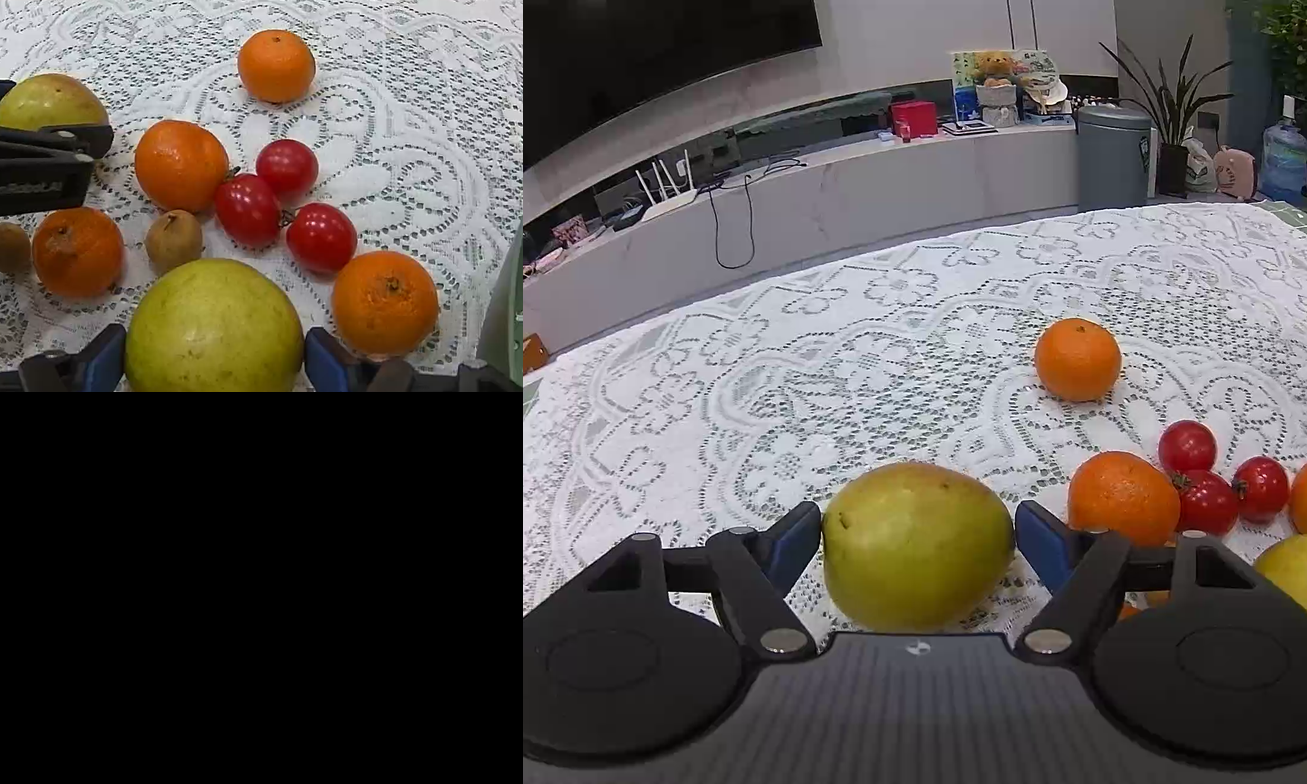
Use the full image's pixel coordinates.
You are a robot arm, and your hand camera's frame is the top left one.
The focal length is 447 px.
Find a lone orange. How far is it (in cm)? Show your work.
Position in the image: (276, 65)
Opposite edges: (237, 66), (316, 66)
Size in the image = 316 − 237 = 79 px
Physical size ≈ 4.6 cm
Distance from the camera = focal length × physical size / size in the image = 447 × 4.6 / 79 = 26.0 cm
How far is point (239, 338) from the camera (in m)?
0.119
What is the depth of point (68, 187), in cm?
15.4
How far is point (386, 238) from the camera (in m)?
0.207
